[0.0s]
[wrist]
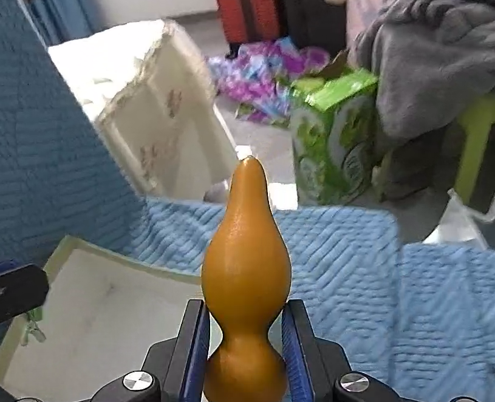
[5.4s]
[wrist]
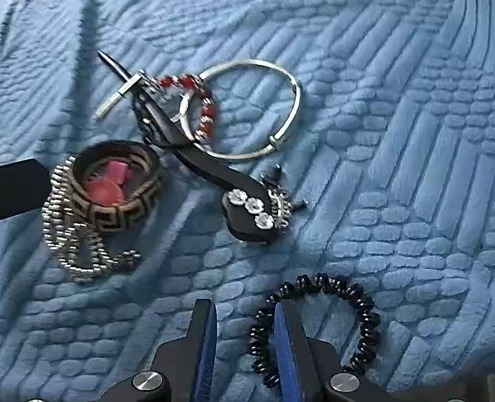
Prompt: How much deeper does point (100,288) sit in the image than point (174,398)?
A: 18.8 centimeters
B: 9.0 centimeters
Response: B

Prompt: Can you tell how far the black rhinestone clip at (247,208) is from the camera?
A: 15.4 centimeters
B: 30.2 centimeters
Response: A

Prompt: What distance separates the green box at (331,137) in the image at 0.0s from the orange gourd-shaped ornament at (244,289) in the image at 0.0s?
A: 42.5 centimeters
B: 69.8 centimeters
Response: B

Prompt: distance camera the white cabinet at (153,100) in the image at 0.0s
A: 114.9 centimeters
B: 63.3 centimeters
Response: B

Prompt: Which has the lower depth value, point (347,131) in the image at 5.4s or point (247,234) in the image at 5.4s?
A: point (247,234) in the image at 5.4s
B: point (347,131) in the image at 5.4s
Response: A

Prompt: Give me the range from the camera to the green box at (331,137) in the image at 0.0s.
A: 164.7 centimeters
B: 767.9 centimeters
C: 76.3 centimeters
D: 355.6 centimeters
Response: C

